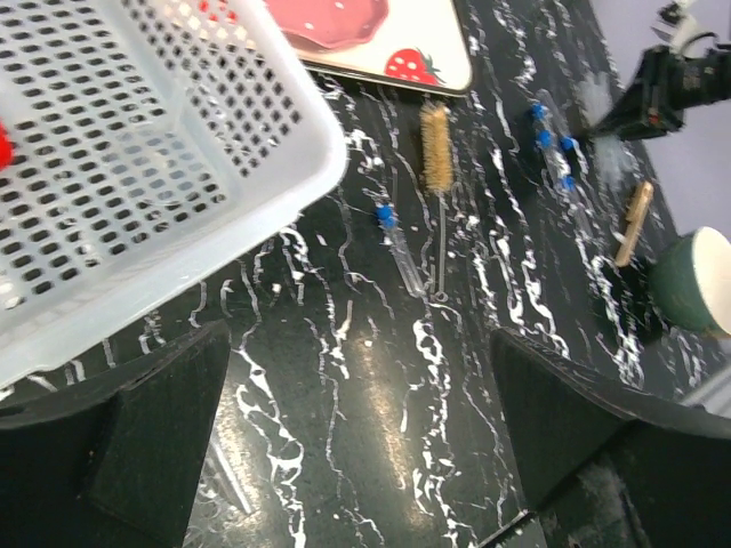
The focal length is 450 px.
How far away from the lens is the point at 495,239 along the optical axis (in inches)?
19.19

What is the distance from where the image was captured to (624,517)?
2.96 inches

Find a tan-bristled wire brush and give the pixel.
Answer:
(434, 160)

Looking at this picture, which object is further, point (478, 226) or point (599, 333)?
point (599, 333)

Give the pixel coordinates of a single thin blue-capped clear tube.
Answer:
(400, 244)

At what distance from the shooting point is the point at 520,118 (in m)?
0.569

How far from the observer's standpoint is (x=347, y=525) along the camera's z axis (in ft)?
1.077

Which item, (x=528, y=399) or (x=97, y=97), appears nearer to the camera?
(x=528, y=399)

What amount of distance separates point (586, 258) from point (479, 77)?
0.266 meters

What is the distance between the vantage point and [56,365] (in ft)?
0.585

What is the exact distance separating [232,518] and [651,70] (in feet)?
2.230

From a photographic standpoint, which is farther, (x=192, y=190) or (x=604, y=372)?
(x=604, y=372)

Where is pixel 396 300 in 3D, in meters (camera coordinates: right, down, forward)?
(0.027, 0.020, 0.401)

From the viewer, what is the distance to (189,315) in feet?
1.010

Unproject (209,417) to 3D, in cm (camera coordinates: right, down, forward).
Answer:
(-4.6, 4.1, 13.0)

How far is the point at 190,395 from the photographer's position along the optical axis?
0.374 ft

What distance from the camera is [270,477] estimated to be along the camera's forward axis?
309 mm

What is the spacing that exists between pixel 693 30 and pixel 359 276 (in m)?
0.563

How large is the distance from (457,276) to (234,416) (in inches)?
9.78
